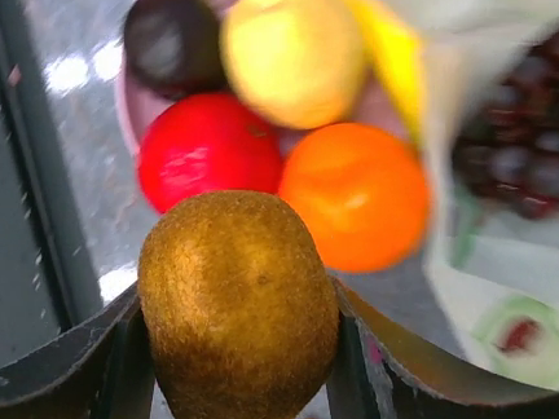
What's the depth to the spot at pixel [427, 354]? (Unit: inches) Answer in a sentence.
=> The z-distance from the camera to the spot at pixel [427, 354] is 3.6 in.
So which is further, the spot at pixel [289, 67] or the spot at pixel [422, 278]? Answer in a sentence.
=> Comparing the spot at pixel [422, 278] and the spot at pixel [289, 67], the more distant object is the spot at pixel [422, 278].
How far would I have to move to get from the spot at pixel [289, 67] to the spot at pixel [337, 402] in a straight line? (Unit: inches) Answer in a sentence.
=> Measured in 3D, the distance from the spot at pixel [289, 67] to the spot at pixel [337, 402] is 6.7 in.
